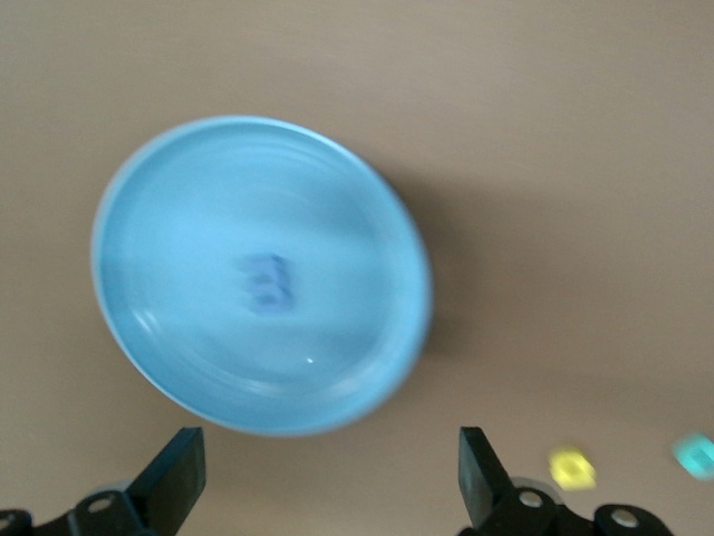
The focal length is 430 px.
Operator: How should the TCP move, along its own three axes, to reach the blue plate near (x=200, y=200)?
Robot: 8.4 centimeters to the left, 9.7 centimeters up, 9.9 centimeters forward
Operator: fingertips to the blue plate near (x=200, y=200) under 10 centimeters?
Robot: No
